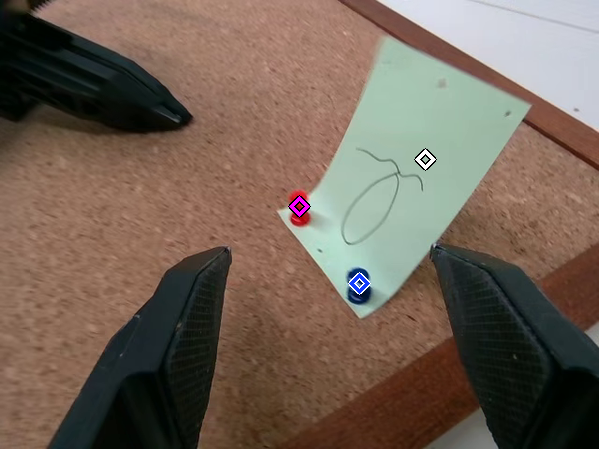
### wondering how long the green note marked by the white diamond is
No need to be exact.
3 inches.

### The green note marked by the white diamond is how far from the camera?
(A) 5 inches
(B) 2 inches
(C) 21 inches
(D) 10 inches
A

